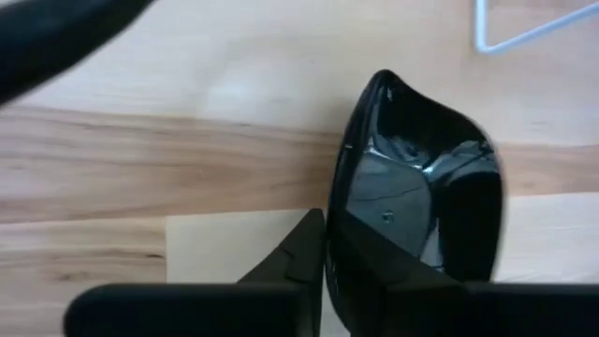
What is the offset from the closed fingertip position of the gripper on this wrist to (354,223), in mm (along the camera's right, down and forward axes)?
(6, -4, -19)

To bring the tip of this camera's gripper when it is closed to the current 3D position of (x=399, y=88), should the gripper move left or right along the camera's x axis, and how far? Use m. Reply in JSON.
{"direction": "right", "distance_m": 0.026}

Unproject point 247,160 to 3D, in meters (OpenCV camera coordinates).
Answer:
(-0.020, -0.004, 0.112)

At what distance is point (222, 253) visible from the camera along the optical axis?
112 mm

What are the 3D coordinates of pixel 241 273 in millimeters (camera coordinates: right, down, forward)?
(-23, 39, 115)

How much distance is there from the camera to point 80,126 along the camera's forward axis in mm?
95

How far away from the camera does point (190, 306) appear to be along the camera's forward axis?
3.5cm

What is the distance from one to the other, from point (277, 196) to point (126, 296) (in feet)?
0.271

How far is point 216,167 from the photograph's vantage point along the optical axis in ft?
0.357

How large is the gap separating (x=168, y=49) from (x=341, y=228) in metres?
0.082

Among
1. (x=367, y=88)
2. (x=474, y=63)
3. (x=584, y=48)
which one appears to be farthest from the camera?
(x=584, y=48)

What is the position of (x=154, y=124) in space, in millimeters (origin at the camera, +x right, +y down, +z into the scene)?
(-49, -16, 102)

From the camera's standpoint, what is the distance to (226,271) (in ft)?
0.370

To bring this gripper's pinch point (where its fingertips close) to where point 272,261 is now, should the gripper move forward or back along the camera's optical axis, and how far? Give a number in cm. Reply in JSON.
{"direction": "back", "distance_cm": 4.3}

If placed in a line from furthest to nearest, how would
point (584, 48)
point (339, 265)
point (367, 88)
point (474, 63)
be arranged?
1. point (584, 48)
2. point (474, 63)
3. point (367, 88)
4. point (339, 265)

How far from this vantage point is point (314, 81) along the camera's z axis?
0.119 metres

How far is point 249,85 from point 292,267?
0.072 metres

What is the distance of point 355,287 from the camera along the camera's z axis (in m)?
0.078

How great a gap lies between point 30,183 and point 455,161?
14.4 centimetres

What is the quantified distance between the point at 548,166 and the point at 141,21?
20.6 cm

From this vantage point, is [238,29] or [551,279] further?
[551,279]

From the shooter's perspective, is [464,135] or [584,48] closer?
[464,135]

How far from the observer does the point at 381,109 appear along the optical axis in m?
0.110

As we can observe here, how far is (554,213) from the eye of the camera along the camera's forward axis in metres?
0.169

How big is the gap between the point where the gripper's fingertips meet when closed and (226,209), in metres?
0.038

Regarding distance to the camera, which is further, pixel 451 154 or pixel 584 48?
pixel 584 48

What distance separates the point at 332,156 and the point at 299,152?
0.047 feet
